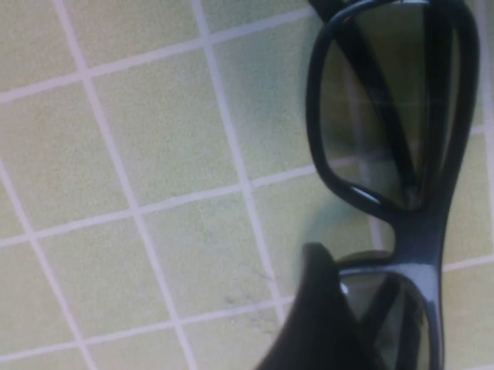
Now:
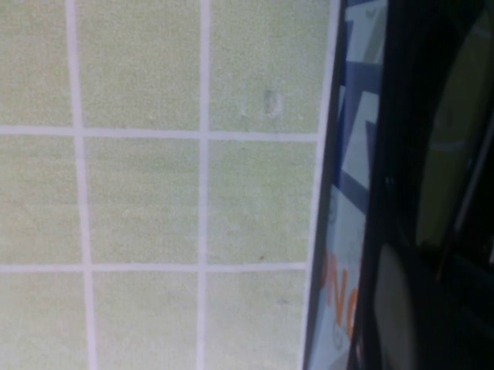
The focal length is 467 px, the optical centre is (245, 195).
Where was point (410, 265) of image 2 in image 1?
on the gripper
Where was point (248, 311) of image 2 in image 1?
out of view
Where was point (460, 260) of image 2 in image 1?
on the gripper
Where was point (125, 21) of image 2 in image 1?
out of view
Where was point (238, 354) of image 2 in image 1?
out of view
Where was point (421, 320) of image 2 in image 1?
on the gripper
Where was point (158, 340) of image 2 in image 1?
out of view
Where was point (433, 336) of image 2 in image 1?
on the gripper
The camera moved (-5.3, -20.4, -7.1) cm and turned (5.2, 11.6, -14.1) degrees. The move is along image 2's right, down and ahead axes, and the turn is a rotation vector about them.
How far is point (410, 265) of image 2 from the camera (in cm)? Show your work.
In image 1: it moves with the camera, so can't triangulate
Estimated depth ≈ 10.3 cm
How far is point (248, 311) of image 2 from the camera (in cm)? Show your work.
In image 1: out of view, so can't triangulate
Estimated depth ≈ 17.5 cm
